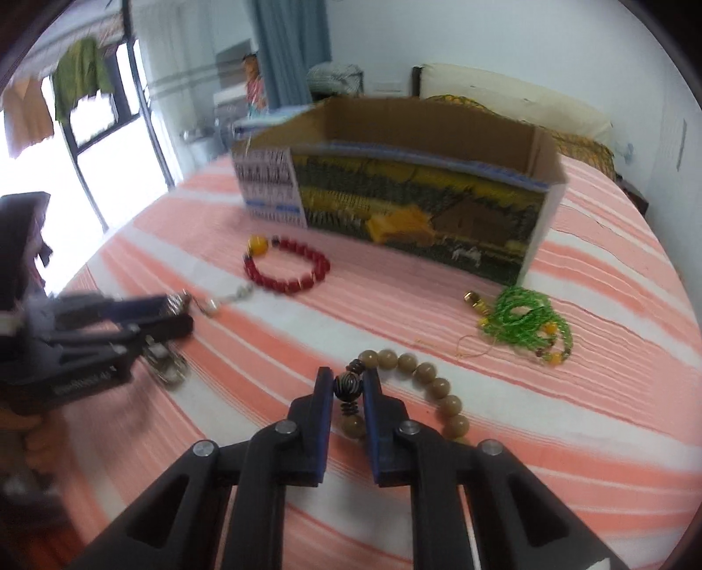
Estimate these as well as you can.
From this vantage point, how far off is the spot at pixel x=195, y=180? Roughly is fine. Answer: 41cm
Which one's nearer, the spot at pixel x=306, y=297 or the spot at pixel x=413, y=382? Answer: the spot at pixel x=413, y=382
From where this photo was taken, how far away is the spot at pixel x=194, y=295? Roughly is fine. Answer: 20cm
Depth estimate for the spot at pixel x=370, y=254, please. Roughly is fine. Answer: 21cm
